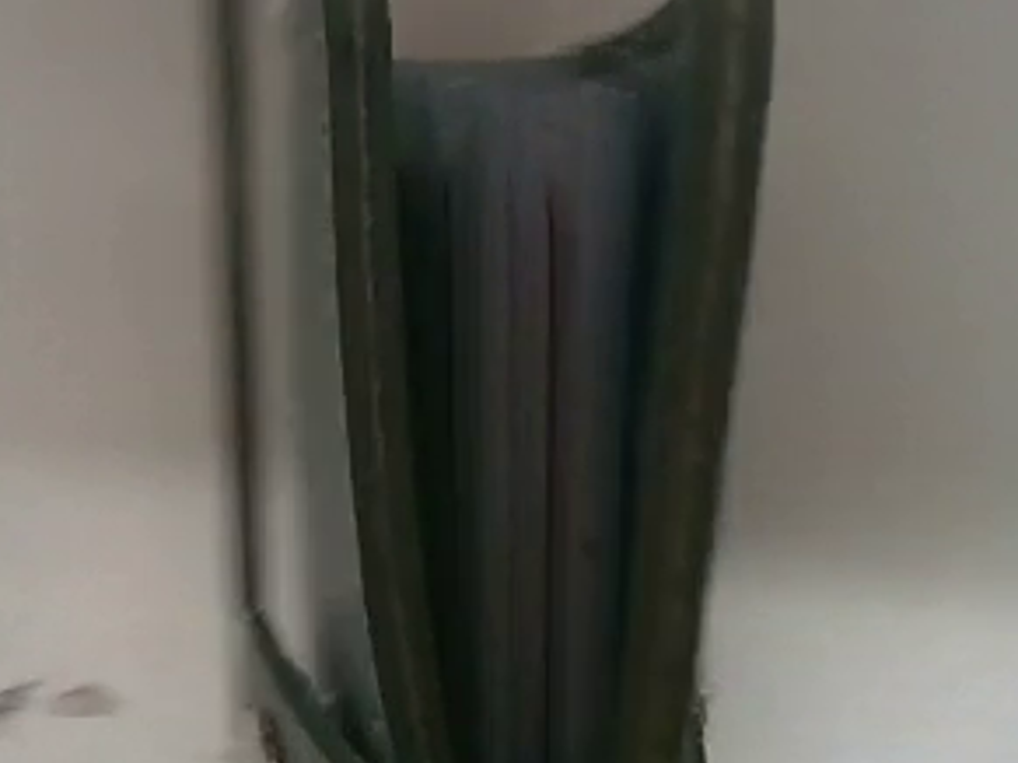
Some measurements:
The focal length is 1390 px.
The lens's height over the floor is thirteen centimetres.
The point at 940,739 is zero centimetres above the floor.
